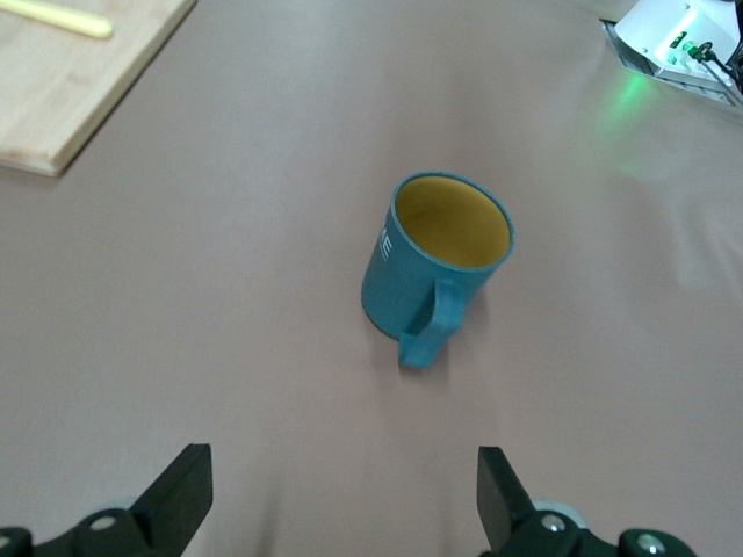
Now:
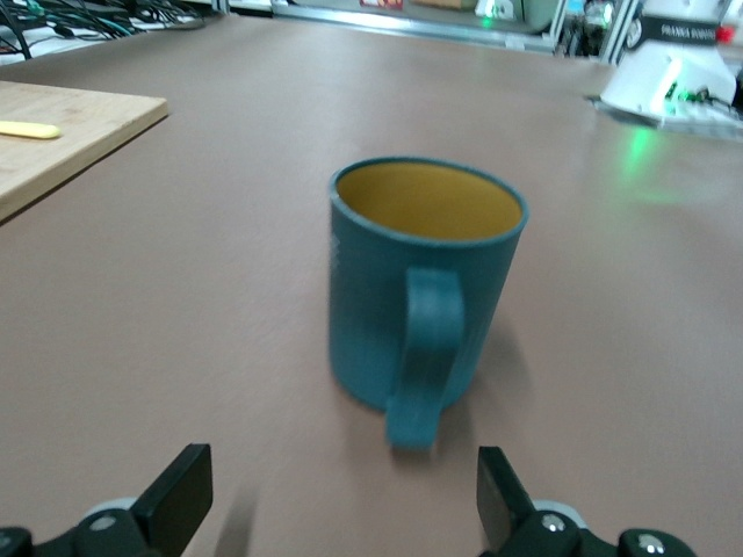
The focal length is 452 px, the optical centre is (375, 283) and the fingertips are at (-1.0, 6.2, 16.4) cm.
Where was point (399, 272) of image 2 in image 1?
[430, 277]
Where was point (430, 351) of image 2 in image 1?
[441, 329]
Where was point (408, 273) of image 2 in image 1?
[436, 281]
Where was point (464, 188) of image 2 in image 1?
[477, 206]
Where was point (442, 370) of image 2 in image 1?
[444, 336]
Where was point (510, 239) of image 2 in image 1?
[499, 263]
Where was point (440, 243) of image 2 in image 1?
[459, 268]
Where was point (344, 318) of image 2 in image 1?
[383, 286]
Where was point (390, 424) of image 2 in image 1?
[404, 351]
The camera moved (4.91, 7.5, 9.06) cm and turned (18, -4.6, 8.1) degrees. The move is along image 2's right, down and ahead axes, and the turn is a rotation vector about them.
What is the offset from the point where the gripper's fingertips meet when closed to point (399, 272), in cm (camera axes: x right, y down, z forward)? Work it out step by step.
In image 1: (430, 277)
Lens distortion: small
Corrected for the turn = (430, 277) rotated by (-18, 4.6, -8.1) degrees = (480, 413)
Disparity in y = 413 - 272 = 141 px
Pixels from centre = 413 - 283 = 130 px
Depth = (focal length * move down - pixels from centre * move ahead) / disparity = (452 * 7.5 - 130 * 9.06) / 141 = (3390 - 1177.8) / 141 = 2212.2 / 141 = 15.7 cm
Right of the camera = (x - centre x) * depth / focal length = (399 - 375) * 15.7 / 452 = 0.8 cm
Down from the camera = (y - centre y) * depth / focal length = (272 - 283) * 15.7 / 452 = -0.4 cm
From the fingertips = (right, down, depth) - fingertips = (0.8, -0.4, 15.7) - (-1.0, 6.2, 16.4) = (1.8, -6.6, -0.7) cm
Would closing now pinch that exact spot? no
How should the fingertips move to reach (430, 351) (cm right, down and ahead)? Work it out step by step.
In image 1: (441, 329)
Lens distortion: small
Corrected for the turn = (441, 329) rotated by (-18, 4.6, -8.1) degrees = (503, 470)
Disparity in y = 470 - 351 = 119 px
Pixels from centre = 470 - 283 = 187 px
Depth = (focal length * move down - pixels from centre * move ahead) / disparity = (452 * 7.5 - 187 * 9.06) / 119 = (3390 - 1694.22) / 119 = 1695.78 / 119 = 14.3 cm
Right of the camera = (x - centre x) * depth / focal length = (430 - 375) * 14.3 / 452 = 1.7 cm
Down from the camera = (y - centre y) * depth / focal length = (351 - 283) * 14.3 / 452 = 2.2 cm
From the fingertips = (right, down, depth) - fingertips = (1.7, 2.2, 14.3) - (-1.0, 6.2, 16.4) = (2.7, -4.0, -2.1) cm
Would closing now pinch that exact spot? no
